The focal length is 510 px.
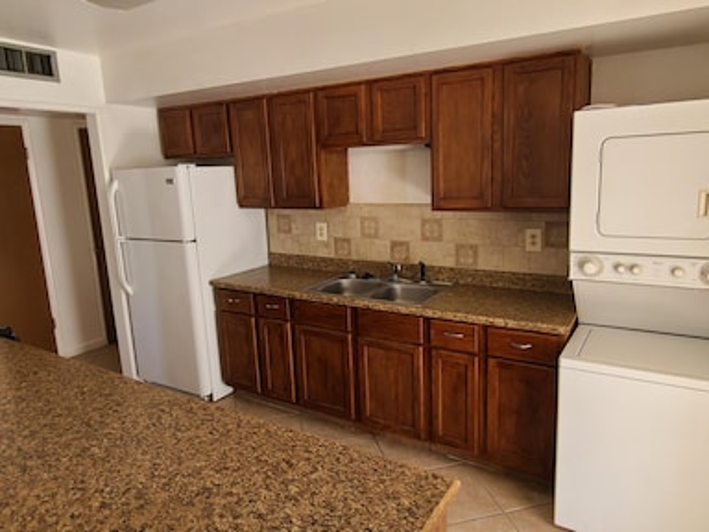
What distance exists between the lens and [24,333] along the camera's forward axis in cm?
412

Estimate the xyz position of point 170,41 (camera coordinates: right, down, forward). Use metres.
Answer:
(-1.07, -1.31, 2.95)

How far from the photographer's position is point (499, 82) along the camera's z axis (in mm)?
2354

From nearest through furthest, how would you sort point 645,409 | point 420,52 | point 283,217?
point 645,409 → point 420,52 → point 283,217

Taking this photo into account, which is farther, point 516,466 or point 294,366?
point 294,366

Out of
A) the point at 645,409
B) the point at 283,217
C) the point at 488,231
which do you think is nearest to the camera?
the point at 645,409

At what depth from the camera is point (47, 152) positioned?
4046mm

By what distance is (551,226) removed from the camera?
8.57 ft

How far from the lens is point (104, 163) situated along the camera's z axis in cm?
336

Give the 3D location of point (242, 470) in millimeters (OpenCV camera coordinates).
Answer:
(-247, 451, 1118)

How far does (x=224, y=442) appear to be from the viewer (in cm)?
124

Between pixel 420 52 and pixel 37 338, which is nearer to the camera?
pixel 420 52

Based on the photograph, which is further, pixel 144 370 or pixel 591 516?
pixel 144 370

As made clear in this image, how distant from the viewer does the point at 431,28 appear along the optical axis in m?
2.17

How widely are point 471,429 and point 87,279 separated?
11.8ft

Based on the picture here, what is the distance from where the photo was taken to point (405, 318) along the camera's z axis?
255cm

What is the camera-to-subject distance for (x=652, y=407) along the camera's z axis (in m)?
1.82

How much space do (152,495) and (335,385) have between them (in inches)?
74.7

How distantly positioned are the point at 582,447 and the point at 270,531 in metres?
1.50

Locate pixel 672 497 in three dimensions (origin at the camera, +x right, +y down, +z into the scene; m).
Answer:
(1.16, 0.85, 1.84)

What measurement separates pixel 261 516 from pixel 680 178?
5.89 feet

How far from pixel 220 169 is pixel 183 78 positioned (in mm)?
603

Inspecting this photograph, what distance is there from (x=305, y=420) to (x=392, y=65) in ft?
6.86
